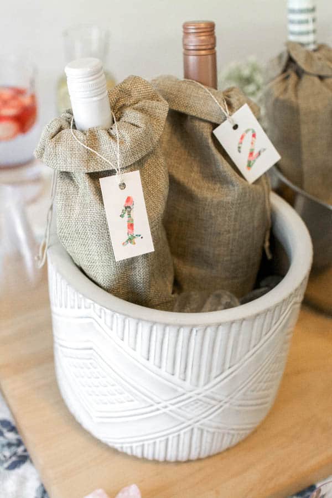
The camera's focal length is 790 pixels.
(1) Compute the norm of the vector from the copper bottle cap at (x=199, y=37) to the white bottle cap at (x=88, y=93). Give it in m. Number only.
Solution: 0.146
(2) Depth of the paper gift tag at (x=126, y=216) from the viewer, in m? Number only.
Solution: 0.673
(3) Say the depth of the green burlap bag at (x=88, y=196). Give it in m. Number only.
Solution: 0.664
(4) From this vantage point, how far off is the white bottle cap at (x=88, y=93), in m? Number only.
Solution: 0.657
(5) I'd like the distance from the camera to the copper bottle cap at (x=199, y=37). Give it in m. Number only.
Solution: 0.743
